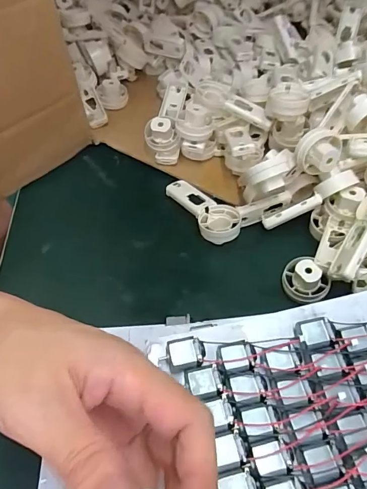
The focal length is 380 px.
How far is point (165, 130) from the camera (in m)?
0.419
